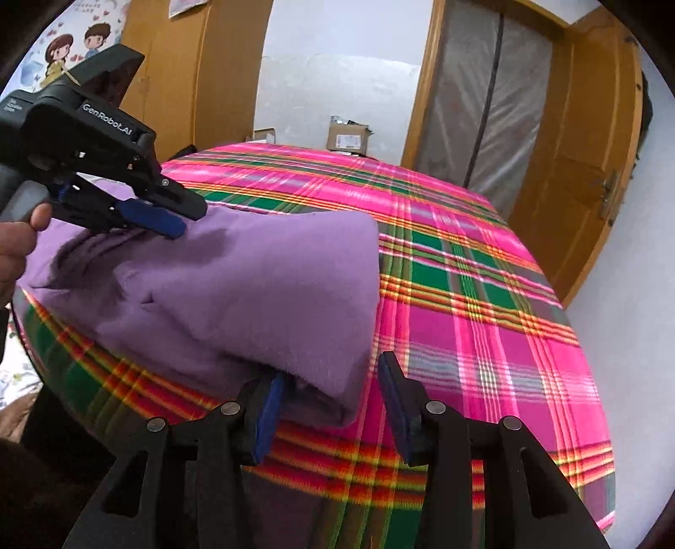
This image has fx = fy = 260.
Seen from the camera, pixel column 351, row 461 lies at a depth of 0.099 metres.
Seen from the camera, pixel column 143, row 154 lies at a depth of 0.099 metres.
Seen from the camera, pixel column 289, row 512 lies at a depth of 0.076 metres.
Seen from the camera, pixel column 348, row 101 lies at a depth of 1.170 metres.
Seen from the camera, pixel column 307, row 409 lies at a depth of 0.107 metres.
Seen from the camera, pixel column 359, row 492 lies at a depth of 0.087 metres.
